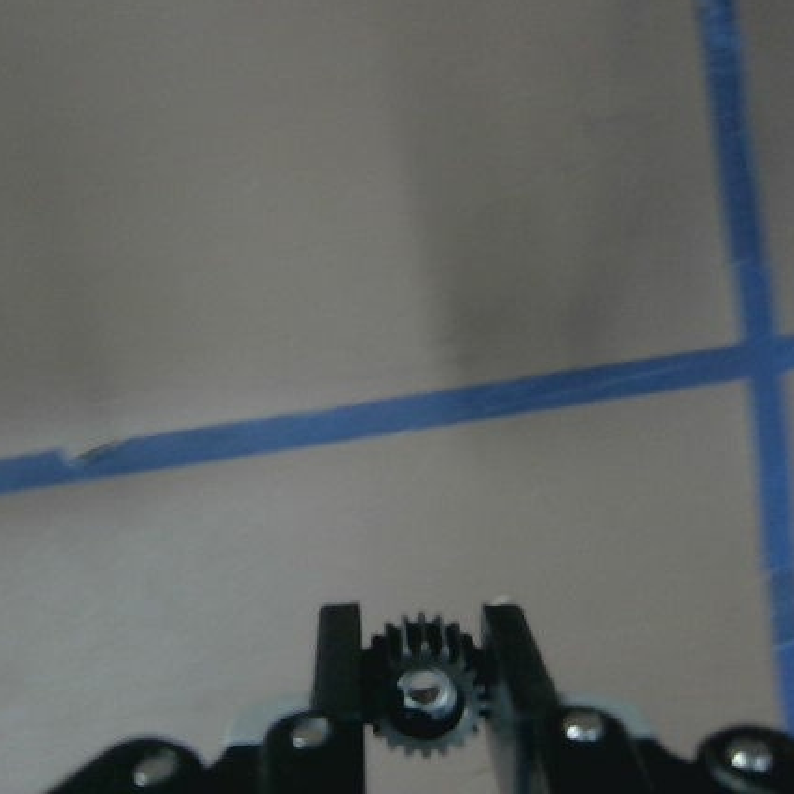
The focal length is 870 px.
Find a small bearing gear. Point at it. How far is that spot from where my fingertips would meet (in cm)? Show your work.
Where the fingertips would meet: at (419, 658), depth: about 16.0 cm
Small bearing gear: at (424, 690), depth: about 13.4 cm
Forward = object depth - fingertip depth = 13.4 - 16.0 = -2.6 cm
Right of the fingertips: about -0.1 cm
Down from the fingertips: about -0.4 cm
Straight-line distance = sqrt(forward^2 + right^2 + down^2) = sqrt((-2.6)^2 + (-0.1)^2 + (-0.4)^2) = 2.6 cm
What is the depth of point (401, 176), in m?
0.23
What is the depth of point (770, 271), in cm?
23.2
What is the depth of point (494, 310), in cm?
23.2
